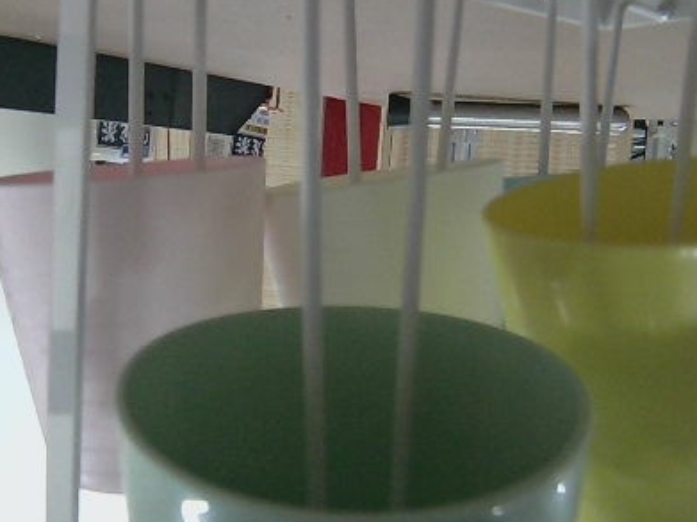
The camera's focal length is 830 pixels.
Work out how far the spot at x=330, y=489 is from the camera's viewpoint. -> In camera coordinates, the spot at x=330, y=489 has a depth of 16.9 centimetres.
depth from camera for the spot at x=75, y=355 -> The z-distance from the camera to the spot at x=75, y=355 is 14.6 centimetres.
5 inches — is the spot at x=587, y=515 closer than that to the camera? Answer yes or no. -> No.
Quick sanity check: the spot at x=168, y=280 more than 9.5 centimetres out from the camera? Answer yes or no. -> Yes.
